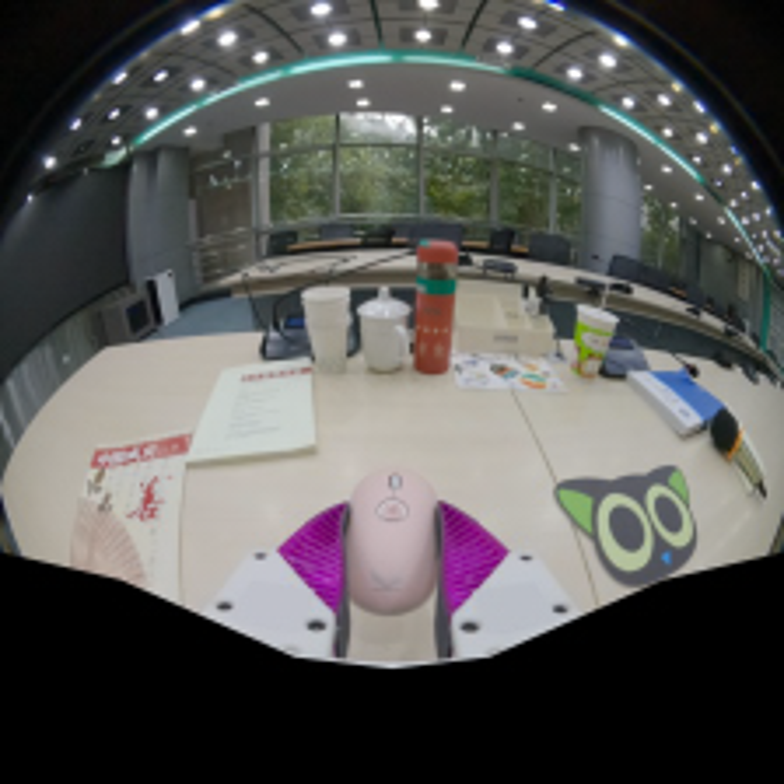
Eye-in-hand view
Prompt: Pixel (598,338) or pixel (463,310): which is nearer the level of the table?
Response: pixel (463,310)

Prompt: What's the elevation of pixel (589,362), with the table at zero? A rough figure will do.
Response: 41 mm

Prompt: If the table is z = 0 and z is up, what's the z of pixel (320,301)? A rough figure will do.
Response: 134 mm

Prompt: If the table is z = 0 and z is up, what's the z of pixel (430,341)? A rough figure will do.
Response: 61 mm

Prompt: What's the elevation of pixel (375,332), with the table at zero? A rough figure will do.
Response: 79 mm

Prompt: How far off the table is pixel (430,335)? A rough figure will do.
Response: 72 mm

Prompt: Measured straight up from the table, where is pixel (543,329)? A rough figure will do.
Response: 53 mm

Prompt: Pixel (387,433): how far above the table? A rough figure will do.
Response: 0 mm

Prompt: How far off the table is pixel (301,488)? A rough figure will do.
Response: 0 mm

